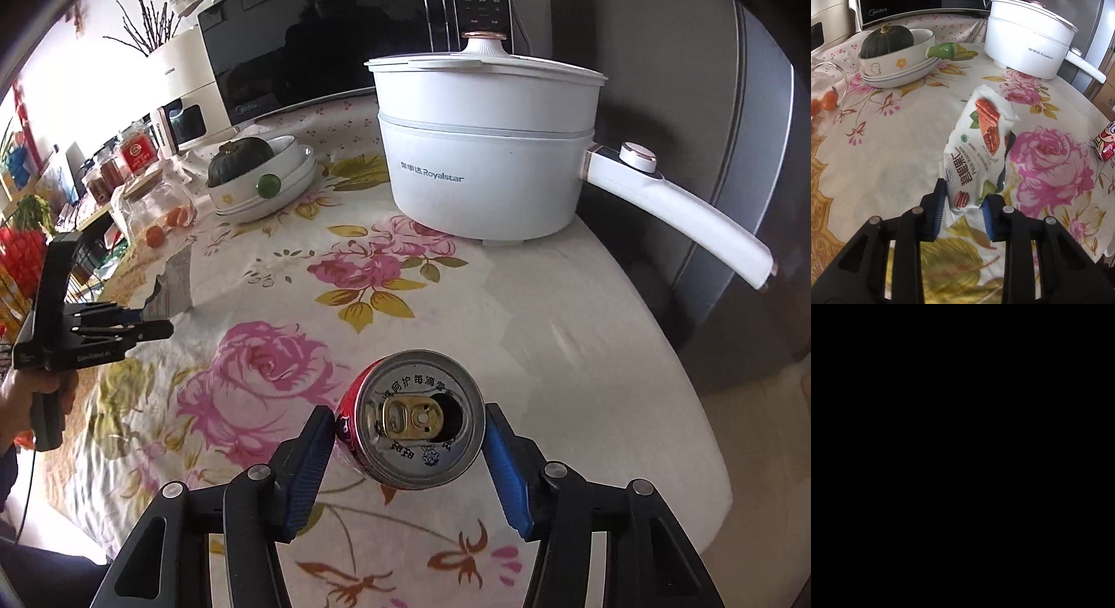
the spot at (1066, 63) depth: 36.4 centimetres
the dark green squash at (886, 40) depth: 15.0 centimetres
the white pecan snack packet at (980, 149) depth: 10.5 centimetres
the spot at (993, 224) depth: 7.4 centimetres
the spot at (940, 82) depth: 23.1 centimetres
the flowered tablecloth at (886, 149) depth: 15.9 centimetres
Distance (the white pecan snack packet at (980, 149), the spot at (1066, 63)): 57.3 centimetres
